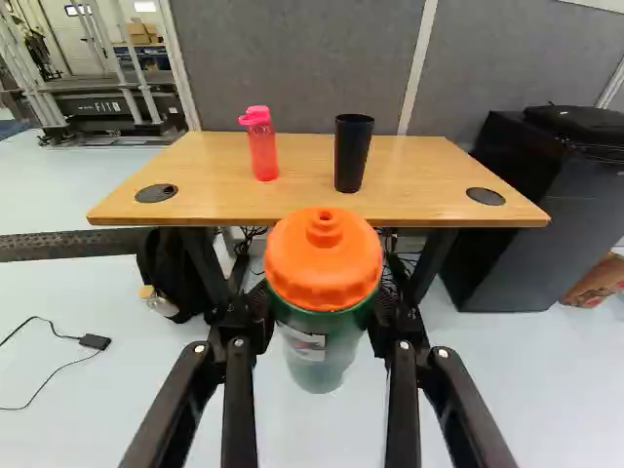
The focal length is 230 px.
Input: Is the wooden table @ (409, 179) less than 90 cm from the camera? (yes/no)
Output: yes
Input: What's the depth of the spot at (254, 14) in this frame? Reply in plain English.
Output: The spot at (254, 14) is at a depth of 73.2 cm.
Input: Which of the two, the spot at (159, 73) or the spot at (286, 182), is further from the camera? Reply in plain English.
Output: Comparing the spot at (286, 182) and the spot at (159, 73), the more distant object is the spot at (159, 73).
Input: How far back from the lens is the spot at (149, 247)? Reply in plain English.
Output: From where the picture was taken, the spot at (149, 247) is about 86.3 cm away.
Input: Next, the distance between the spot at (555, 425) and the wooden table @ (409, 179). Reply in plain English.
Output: Taking depth into account, the spot at (555, 425) and the wooden table @ (409, 179) are 101.5 cm apart.
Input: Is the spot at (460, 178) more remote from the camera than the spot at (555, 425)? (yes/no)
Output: no
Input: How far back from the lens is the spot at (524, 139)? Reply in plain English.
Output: Measured from the camera, the spot at (524, 139) is 77.8 cm away.
